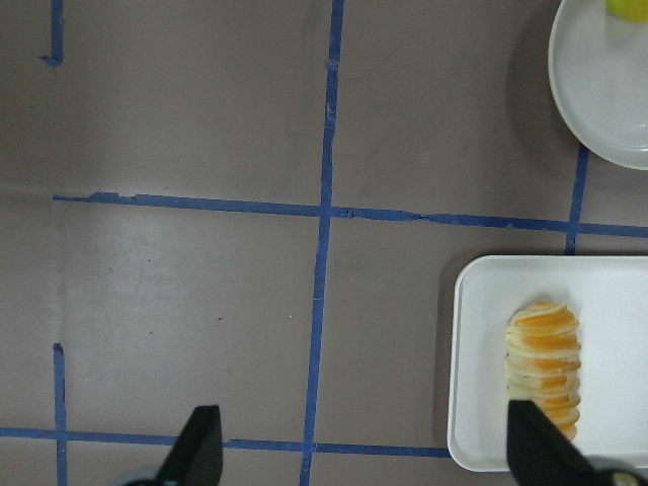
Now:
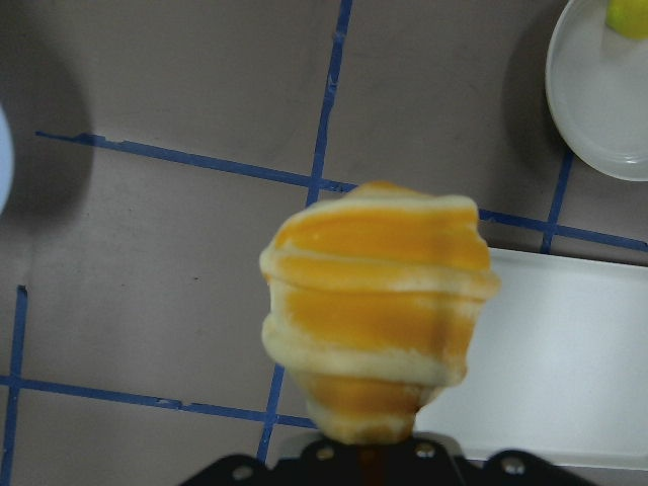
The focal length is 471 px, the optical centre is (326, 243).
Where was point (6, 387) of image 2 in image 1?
[54, 440]
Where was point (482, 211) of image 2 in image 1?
[499, 218]
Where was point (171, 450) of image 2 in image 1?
out of view
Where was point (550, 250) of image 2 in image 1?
[575, 250]
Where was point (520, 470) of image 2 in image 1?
on the gripper
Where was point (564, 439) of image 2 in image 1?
[614, 442]
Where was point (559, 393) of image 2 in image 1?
[603, 395]
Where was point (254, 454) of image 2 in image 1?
[296, 484]
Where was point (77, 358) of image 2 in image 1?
[117, 407]
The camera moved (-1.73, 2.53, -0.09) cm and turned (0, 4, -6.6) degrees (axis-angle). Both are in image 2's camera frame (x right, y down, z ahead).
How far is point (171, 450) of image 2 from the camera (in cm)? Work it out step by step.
Match in image 1: out of view, so can't triangulate
Estimated depth ≈ 46.8 cm
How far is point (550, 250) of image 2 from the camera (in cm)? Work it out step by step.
Match in image 1: (575, 250)
Lens distortion: small
Without the rotation = (575, 250) rotated by (0, -4, 6.6) degrees = (532, 276)
Parallax in y = 276 − 250 = 26 px
Pixels from centre = 276 − 243 = 33 px
Depth = (focal length × move down − pixels from centre × move ahead) / parallax = (471 × 2.53 − 33 × (-0.09)) / 26 = (1191.63 − (-2.97)) / 26 = 1194.6 / 26 = 45.9 cm
